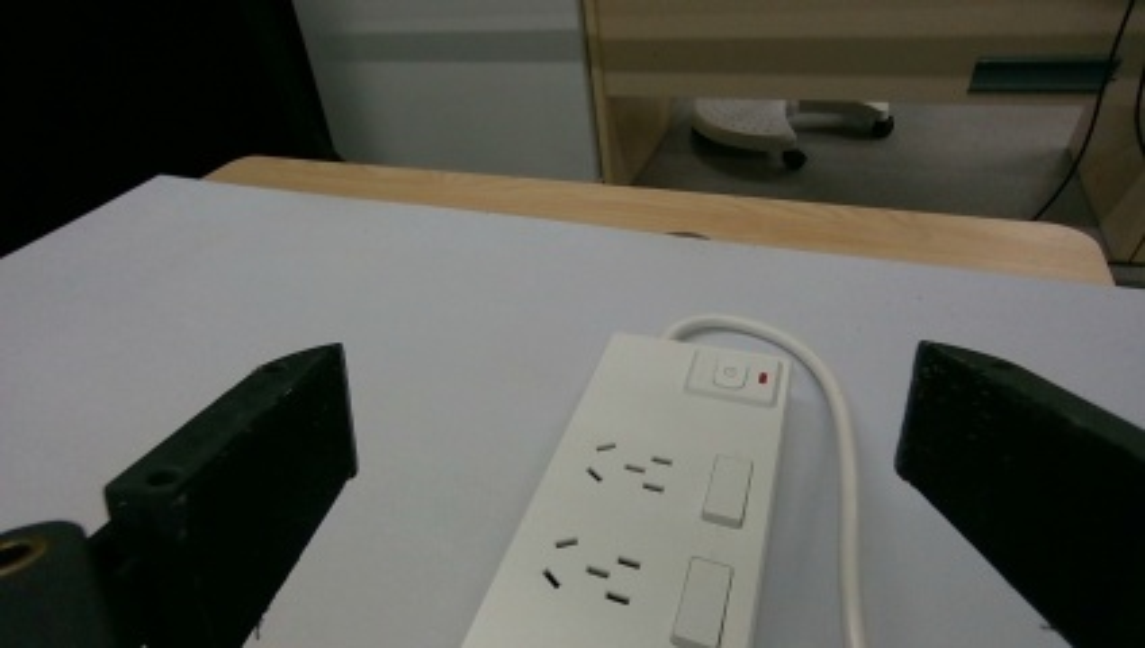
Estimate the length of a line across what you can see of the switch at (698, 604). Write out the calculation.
Real size ≈ 1.3 cm
Endpoints: (681, 601), (723, 609)
Apparent size = √((723 - 681)² + (609 - 601)²) = 43 px
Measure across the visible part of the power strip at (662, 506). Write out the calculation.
Real size ≈ 8.4 cm
Endpoints: (539, 489), (769, 522)
Apparent size = √((769 - 539)² + (522 - 489)²) = 232 px
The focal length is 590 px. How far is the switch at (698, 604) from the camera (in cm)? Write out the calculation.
Depth = focal length · real size / apparent size = 590 · 1.3 / 43 = 17.8 cm
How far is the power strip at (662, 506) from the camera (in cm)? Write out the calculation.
Depth = focal length · real size / apparent size = 590 · 8.4 / 232 = 21.4 cm
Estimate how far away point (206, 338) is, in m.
0.37
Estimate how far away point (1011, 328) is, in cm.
29.1
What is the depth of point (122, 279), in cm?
44.8
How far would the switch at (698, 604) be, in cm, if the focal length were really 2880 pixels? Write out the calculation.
Depth = focal length · real size / apparent size = 2880 · 1.3 / 43 = 87.1 cm
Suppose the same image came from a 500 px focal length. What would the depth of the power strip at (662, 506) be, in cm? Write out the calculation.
Depth = focal length · real size / apparent size = 500 · 8.4 / 232 = 18.1 cm
